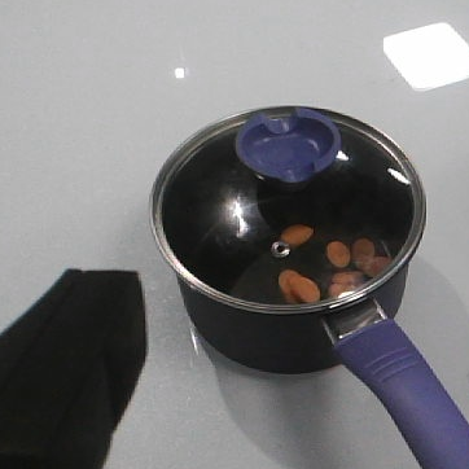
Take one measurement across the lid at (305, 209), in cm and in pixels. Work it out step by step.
Actual size ~ 16.9 cm
Endpoints: (153, 209), (424, 209)
Apparent size = 424 - 153 = 271 px
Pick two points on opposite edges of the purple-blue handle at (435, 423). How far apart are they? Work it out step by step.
Actual size ~ 2.9 cm
Endpoints: (408, 443), (458, 408)
Apparent size = sqrt((458 - 408)**2 + (443 - 408)**2) = 61 px
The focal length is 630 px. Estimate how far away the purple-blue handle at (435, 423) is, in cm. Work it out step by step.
Depth = focal length * actual size / apparent size = 630 * 2.9 / 61 = 30.0 cm
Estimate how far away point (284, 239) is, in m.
0.478
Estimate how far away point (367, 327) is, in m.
0.348
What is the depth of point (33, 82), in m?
0.619
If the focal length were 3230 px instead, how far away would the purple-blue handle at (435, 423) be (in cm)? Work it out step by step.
Depth = focal length * actual size / apparent size = 3230 * 2.9 / 61 = 153.6 cm
